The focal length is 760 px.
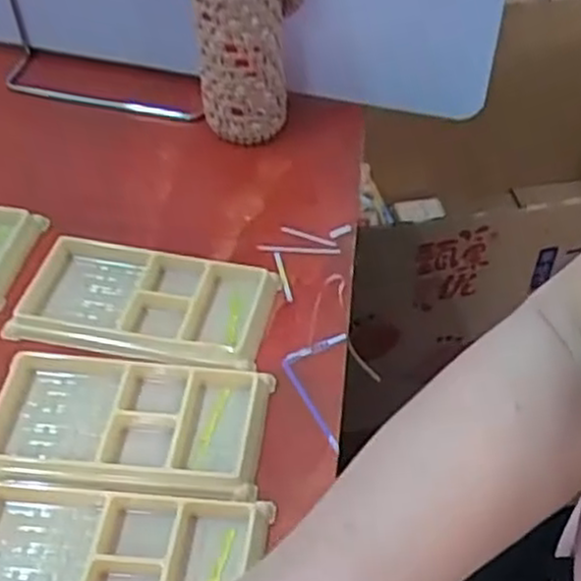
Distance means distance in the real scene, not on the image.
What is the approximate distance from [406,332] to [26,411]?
1.451ft

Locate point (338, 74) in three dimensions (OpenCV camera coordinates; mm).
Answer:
(38, -152, 589)

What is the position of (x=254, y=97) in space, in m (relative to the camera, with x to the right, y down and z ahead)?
(-0.021, -0.127, 0.564)

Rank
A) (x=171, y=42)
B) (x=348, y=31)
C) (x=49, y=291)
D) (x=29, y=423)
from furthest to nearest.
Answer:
(x=171, y=42) > (x=348, y=31) > (x=49, y=291) > (x=29, y=423)

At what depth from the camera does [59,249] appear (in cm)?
49.6

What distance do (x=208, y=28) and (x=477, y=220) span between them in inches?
11.28

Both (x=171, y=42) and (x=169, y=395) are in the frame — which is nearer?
(x=169, y=395)

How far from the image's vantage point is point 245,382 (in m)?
0.422

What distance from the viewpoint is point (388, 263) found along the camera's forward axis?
28.06 inches

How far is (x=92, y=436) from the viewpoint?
406 mm

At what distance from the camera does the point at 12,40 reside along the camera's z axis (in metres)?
0.689

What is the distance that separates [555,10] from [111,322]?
831 mm

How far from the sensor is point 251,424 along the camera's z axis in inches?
16.01

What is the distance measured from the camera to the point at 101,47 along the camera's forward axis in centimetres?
69.8

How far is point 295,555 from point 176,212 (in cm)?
31.9

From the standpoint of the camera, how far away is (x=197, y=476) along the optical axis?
0.374 metres

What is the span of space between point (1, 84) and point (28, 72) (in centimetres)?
2.2

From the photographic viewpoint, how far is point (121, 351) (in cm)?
43.8

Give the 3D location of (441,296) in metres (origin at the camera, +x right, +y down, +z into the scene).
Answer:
(0.151, 0.006, 0.756)

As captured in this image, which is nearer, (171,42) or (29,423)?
(29,423)

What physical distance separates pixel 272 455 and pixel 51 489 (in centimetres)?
10.6

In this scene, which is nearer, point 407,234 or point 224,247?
point 224,247

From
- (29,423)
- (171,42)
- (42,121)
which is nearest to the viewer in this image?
(29,423)
